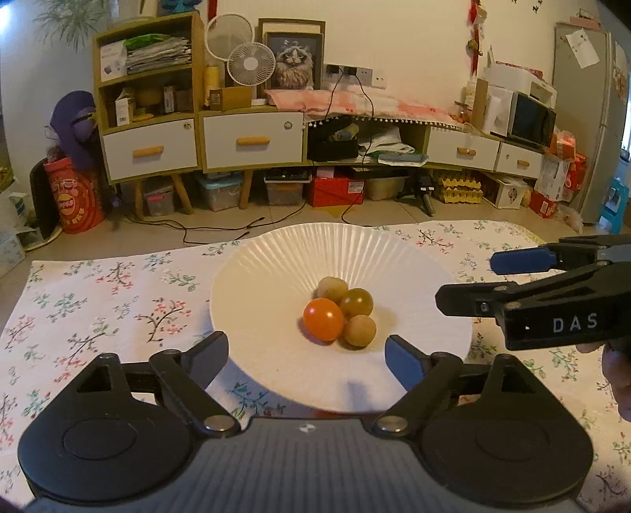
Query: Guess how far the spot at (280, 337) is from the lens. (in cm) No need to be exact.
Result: 22
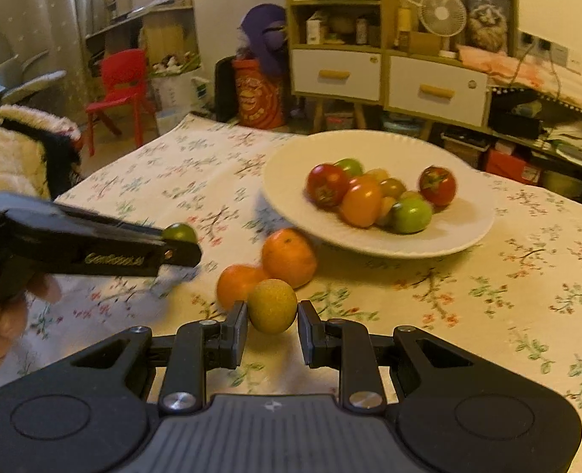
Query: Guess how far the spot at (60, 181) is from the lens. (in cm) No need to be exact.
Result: 48
